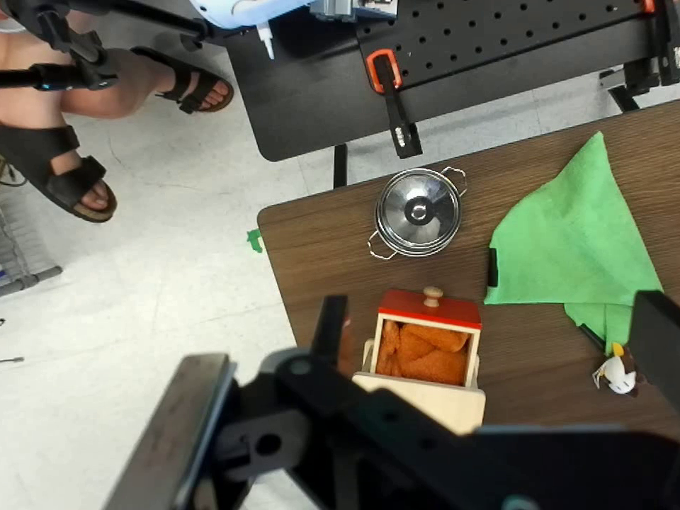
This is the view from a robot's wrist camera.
Would a ruler show the metal pot at pixel (418, 204) as wider than 2 in? Yes or no?
yes
How far into the scene is the green cloth at pixel (572, 259), counting from the camera (inches)? Round it.
24 in
Depth estimate for the metal pot at pixel (418, 204), please. Report lengths in inches. Round it.
24 in
